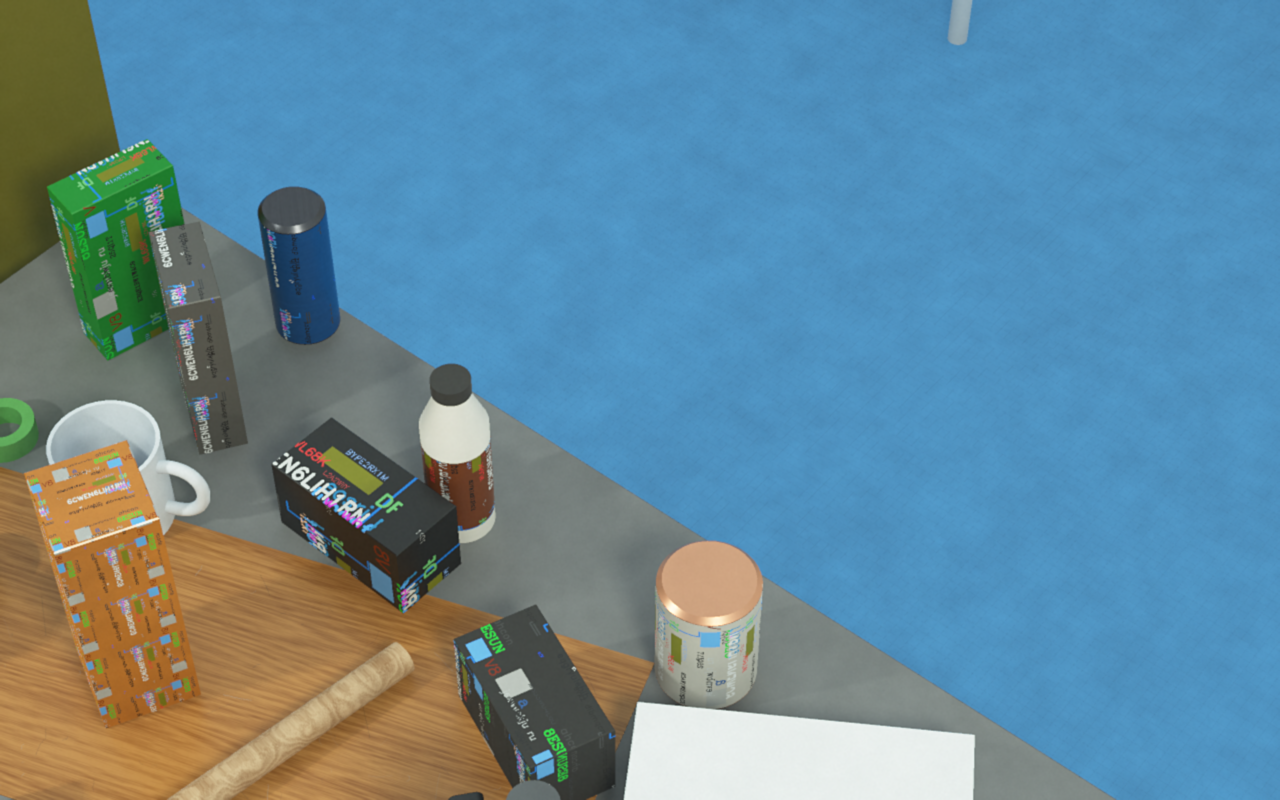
* **sensor-to-bottle @ column 458, row 450 distance (m):** 1.7
* **the spot at column 155, row 529 z distance from camera (m):** 1.6
* **which nearer the box @ column 115, row 582 vs the can @ column 299, row 264:** box
* **3D dist the bottle @ column 458, row 450 to the box @ column 115, row 582 (m):** 0.3
* **est. distance the can @ column 299, row 264 to the spot at column 1057, row 253 (m):** 1.5
* **the spot at column 1199, row 147 distance from viewpoint (m):** 3.3
* **the spot at column 145, row 646 depth value (m):** 1.6
* **depth of the spot at column 231, row 762 (m):** 1.6
